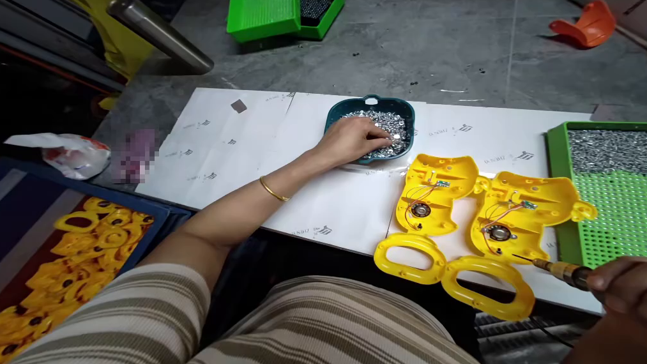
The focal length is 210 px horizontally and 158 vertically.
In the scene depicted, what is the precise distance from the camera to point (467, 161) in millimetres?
254

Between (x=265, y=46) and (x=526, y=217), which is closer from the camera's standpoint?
(x=526, y=217)

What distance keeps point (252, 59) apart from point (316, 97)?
8.50 inches

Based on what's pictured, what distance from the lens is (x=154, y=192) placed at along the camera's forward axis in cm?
45.1

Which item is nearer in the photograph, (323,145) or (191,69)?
(323,145)

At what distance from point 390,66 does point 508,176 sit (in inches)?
12.48

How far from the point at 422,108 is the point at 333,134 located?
0.185 metres

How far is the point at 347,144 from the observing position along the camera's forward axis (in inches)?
9.84

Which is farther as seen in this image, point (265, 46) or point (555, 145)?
point (265, 46)

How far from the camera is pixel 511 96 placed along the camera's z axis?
28.3 cm

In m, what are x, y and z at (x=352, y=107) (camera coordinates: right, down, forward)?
(0.050, -0.168, 0.330)

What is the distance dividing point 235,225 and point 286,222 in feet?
0.347

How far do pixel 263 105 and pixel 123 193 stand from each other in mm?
383

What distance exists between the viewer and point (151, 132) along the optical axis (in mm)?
485

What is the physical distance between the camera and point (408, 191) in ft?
0.902

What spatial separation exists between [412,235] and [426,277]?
0.071 meters

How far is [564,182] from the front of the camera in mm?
219

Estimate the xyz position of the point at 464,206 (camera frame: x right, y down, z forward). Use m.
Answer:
(0.202, 0.046, 0.282)

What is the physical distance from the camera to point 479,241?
253mm

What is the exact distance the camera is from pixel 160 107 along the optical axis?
494 mm

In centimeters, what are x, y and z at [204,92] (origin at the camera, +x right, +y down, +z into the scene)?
(-26.4, -26.8, 46.5)
